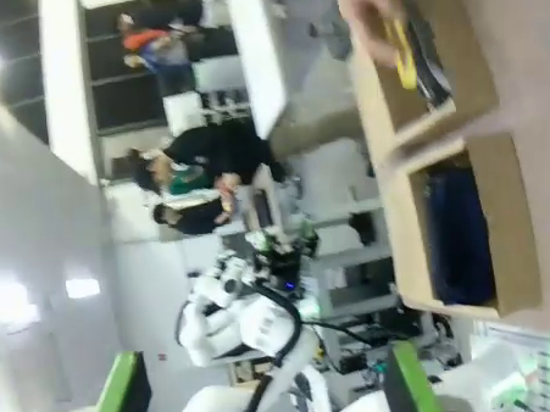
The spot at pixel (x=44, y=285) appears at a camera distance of 334.7 cm.
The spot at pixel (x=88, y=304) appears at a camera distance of 446.6 cm.
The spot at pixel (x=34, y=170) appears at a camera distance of 359.5 cm.
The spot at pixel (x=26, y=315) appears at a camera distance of 282.9 cm.
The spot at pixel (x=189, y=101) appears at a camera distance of 539.9 cm.
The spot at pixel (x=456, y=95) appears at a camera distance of 55.1 cm.
